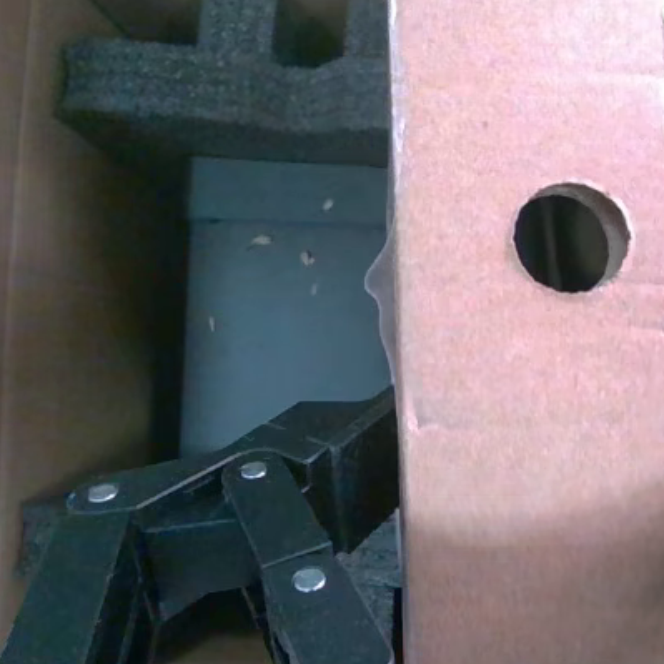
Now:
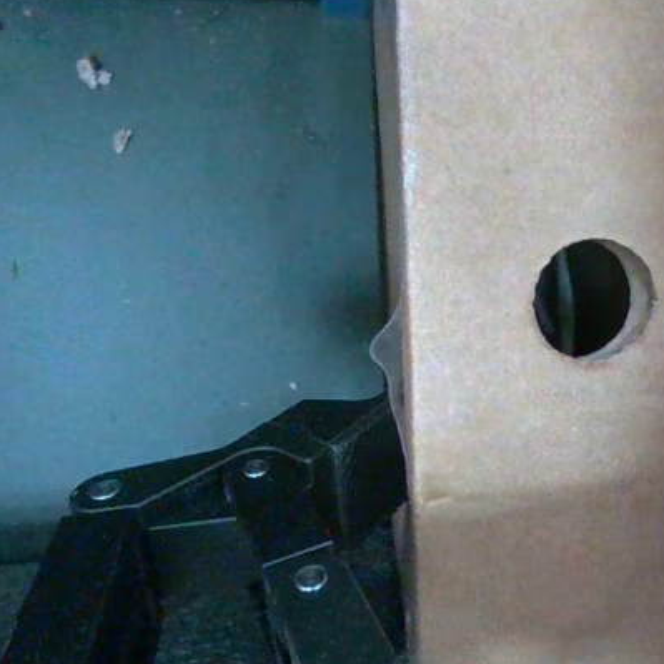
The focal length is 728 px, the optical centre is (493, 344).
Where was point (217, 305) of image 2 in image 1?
[329, 357]
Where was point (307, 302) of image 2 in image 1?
[372, 359]
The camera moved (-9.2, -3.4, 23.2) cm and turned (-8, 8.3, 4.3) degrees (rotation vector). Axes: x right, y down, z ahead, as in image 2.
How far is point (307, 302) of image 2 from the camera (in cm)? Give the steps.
Same point in image 1: (372, 359)
Lens distortion: small
Without the rotation = (372, 359) rotated by (8, -8.3, -4.3) degrees = (257, 269)
Disparity in x = 257 − 307 = -50 px
Pixels from centre = 257 − 493 = -236 px
Depth = (focal length × move right − pixels from centre × move ahead) / disparity = (728 × (-9.2) − (-236) × 23.2) / (-50) = (-6697.6 − (-5475.2)) / (-50) = -1222.4 / (-50) = 24.4 cm
